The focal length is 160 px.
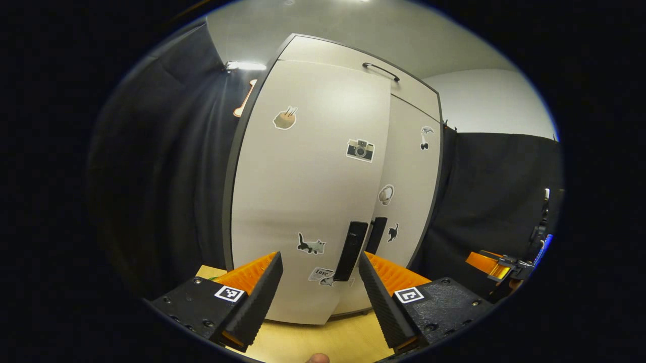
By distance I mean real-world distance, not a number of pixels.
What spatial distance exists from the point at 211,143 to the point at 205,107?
0.900ft

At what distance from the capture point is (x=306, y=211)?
283 mm

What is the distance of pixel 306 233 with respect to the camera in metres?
0.287

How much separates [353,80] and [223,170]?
2.918 feet

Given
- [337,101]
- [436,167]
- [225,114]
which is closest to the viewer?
[337,101]

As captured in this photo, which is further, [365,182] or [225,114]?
[225,114]

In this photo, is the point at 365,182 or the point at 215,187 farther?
the point at 215,187

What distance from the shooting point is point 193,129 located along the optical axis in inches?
24.96

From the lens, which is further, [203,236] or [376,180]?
[203,236]

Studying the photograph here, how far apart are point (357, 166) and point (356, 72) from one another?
239mm

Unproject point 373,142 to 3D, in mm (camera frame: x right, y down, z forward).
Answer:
(94, -90, 279)

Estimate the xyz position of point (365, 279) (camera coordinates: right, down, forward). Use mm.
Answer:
(37, 91, 113)

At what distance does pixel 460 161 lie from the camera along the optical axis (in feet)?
2.976

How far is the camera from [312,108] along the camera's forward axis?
10.56 inches

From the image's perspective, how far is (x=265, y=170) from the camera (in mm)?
274

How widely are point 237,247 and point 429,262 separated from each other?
122.7cm

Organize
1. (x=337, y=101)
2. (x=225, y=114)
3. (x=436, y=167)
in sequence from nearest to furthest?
(x=337, y=101), (x=436, y=167), (x=225, y=114)

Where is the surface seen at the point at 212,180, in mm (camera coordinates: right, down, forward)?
(-669, -30, 818)

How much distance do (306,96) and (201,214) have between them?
3.161ft

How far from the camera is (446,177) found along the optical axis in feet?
3.330

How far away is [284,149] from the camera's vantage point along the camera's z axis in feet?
0.895

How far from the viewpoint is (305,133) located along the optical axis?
0.892ft

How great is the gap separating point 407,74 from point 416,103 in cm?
13.3
